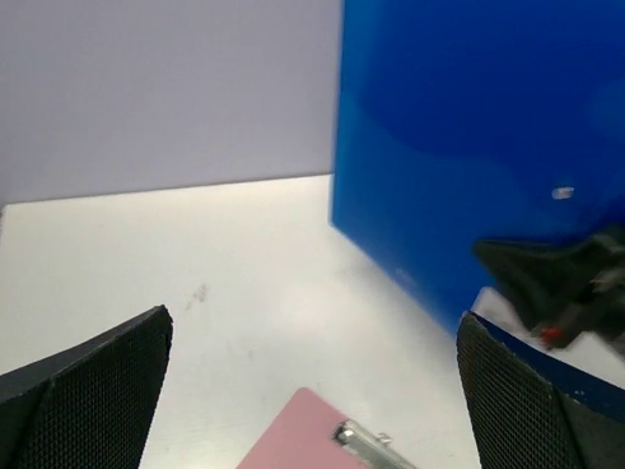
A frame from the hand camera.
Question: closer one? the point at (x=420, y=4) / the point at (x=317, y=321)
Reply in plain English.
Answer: The point at (x=420, y=4) is closer to the camera.

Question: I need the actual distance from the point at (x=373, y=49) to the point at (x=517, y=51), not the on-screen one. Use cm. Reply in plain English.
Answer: They're about 12.1 cm apart.

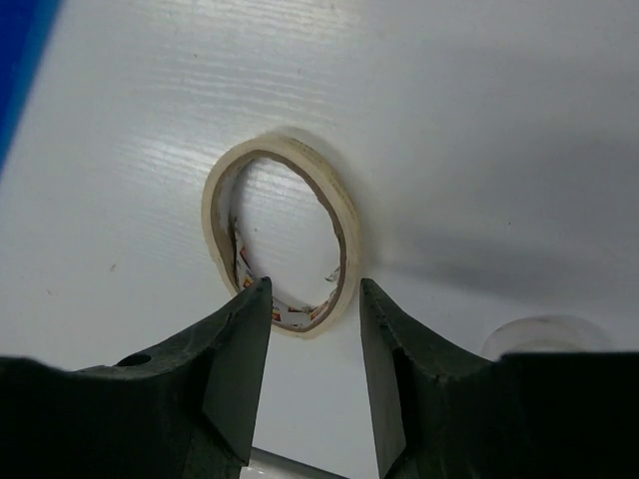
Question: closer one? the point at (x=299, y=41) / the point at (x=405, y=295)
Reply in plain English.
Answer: The point at (x=299, y=41) is closer to the camera.

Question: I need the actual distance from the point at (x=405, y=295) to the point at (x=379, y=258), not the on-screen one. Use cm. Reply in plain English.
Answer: They're about 2.4 cm apart.

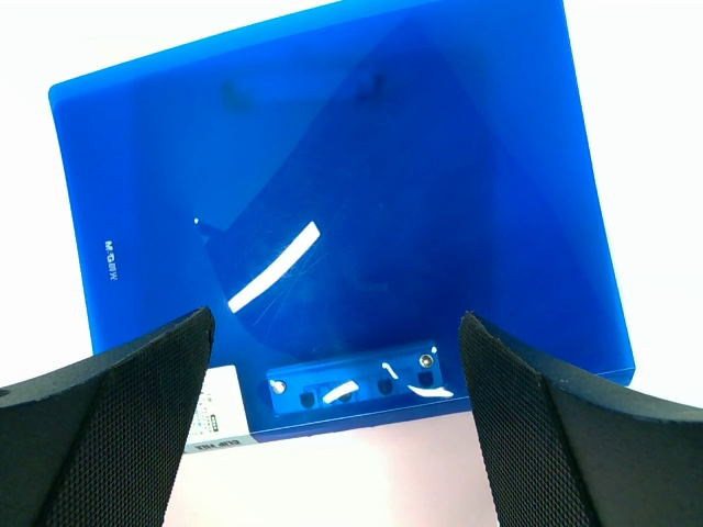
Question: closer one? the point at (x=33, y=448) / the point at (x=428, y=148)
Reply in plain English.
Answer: The point at (x=33, y=448) is closer to the camera.

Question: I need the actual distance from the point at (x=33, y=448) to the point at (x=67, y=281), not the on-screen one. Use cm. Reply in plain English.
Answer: They're about 24.9 cm apart.

